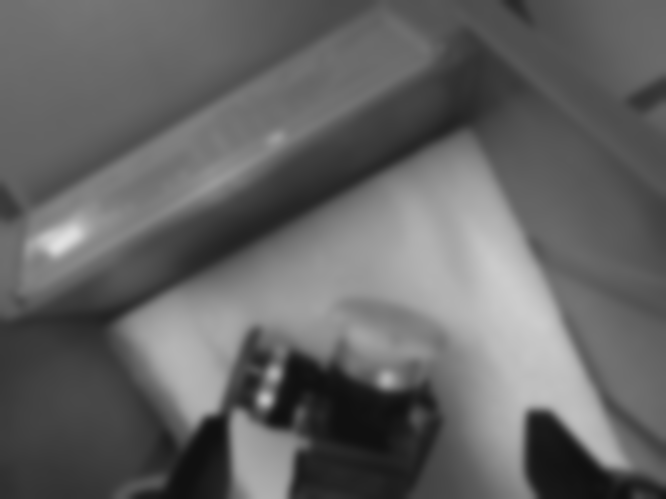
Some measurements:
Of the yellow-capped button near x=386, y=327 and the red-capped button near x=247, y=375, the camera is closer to the yellow-capped button.
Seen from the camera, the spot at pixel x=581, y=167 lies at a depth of one hundred twenty-eight millimetres.
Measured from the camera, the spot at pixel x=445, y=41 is one hundred forty-eight millimetres away.
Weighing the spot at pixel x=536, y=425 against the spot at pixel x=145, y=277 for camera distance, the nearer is the spot at pixel x=536, y=425.
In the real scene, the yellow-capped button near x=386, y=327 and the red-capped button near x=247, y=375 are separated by sixty millimetres, point to point.
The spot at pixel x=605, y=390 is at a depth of two hundred millimetres.
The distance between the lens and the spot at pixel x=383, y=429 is one hundred forty-eight millimetres.
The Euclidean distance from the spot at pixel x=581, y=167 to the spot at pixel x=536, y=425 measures seventy-two millimetres.
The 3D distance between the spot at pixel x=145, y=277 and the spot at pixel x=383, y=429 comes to one hundred two millimetres.
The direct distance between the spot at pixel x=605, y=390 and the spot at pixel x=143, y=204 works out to one hundred ninety-five millimetres.
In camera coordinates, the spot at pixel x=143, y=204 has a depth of one hundred fifty-eight millimetres.
